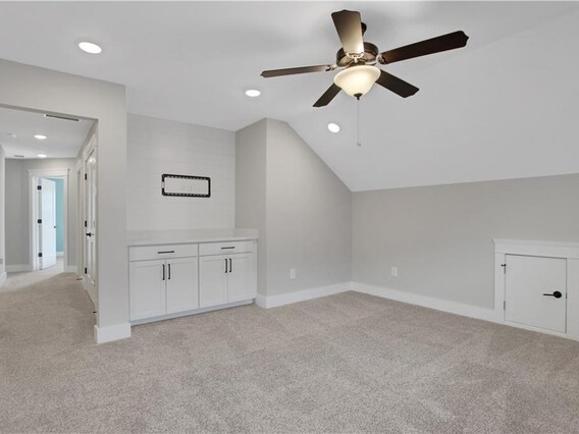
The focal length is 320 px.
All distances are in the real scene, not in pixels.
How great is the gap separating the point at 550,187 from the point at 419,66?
183cm

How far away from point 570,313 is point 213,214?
4.11 metres

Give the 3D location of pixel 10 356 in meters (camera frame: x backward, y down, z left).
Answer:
(-2.64, 1.18, 2.37)

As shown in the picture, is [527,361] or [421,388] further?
[527,361]

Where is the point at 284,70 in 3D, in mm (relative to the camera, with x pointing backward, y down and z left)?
(-2080, -964, 31)

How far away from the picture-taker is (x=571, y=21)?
207cm

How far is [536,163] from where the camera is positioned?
10.3 ft

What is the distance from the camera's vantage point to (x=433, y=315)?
148 inches

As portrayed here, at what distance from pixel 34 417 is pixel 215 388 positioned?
1.06m

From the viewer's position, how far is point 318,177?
464cm

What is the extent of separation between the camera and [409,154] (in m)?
3.79

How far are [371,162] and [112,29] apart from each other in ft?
10.4

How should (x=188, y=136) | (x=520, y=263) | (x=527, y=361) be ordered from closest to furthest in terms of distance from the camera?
(x=527, y=361), (x=520, y=263), (x=188, y=136)

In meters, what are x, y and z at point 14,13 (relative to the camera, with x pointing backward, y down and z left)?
(-2.00, -1.31, 1.77)

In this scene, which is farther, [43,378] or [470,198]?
[470,198]

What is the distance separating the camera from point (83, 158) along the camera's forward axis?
5.14 meters

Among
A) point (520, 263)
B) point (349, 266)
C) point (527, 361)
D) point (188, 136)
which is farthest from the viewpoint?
point (349, 266)

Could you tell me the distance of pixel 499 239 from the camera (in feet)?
11.4

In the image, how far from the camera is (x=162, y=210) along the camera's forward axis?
159 inches

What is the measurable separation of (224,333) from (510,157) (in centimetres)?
337

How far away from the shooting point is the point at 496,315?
11.4 feet

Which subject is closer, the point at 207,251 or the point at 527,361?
the point at 527,361

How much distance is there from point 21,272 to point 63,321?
167 inches
